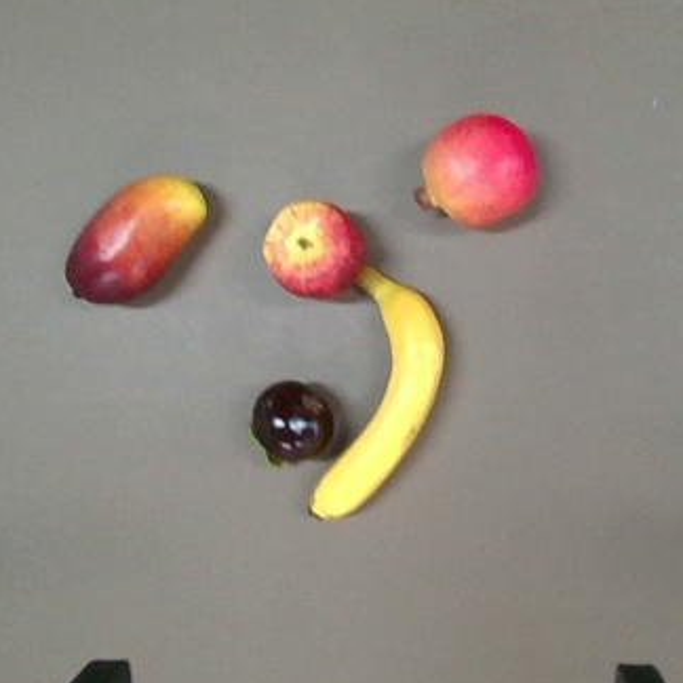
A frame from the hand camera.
the small dark round fruit at pixel (x=294, y=418) depth: 23 inches
3D dist the small dark round fruit at pixel (x=294, y=418) to the plain pinkish-red round fruit at pixel (x=481, y=165): 9 inches
the banana camera distance: 23 inches
the plain pinkish-red round fruit at pixel (x=481, y=165) breadth: 3 inches
the small dark round fruit at pixel (x=294, y=418) width across: 2 inches
